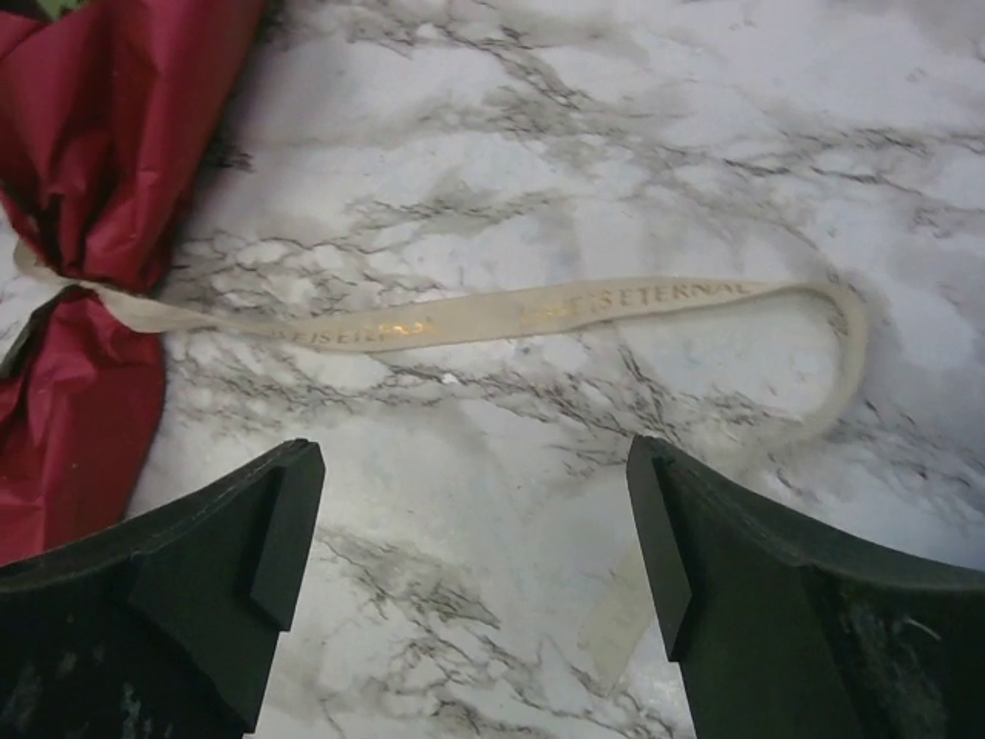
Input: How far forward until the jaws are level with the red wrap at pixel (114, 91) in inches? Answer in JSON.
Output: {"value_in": 9.2}
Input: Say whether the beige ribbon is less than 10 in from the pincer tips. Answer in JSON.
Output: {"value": true}
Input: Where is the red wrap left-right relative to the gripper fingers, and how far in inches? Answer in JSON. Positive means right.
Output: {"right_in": -7.6}
